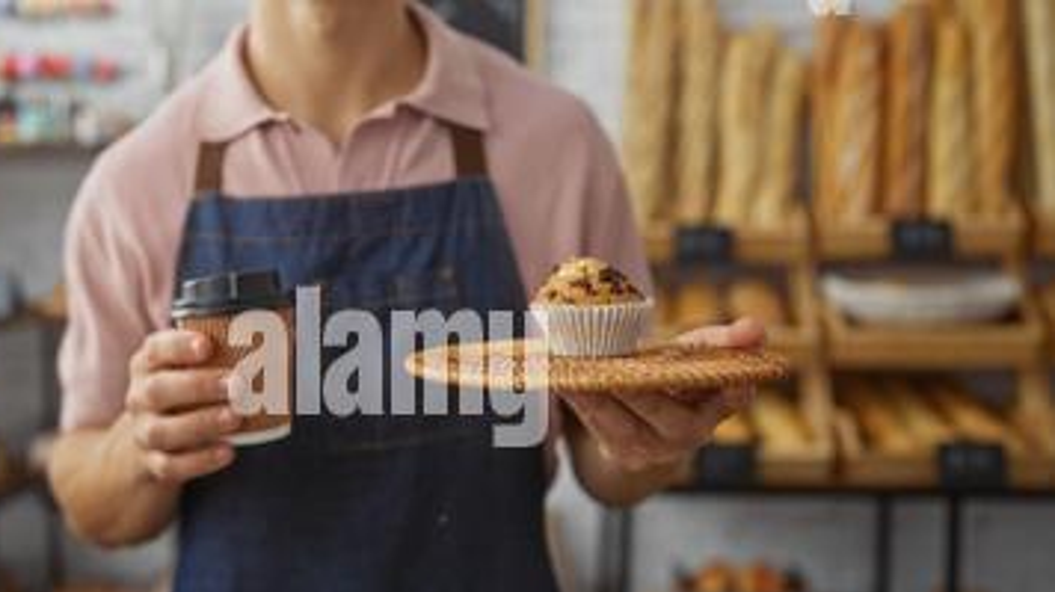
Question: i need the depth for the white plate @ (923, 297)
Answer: 3.677 m.

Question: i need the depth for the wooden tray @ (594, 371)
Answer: 1.711 m.

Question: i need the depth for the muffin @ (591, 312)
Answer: 1.800 m.

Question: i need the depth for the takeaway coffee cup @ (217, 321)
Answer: 1.818 m.

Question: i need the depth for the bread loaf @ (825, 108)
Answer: 3.873 m.

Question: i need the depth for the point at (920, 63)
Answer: 3.774 m.

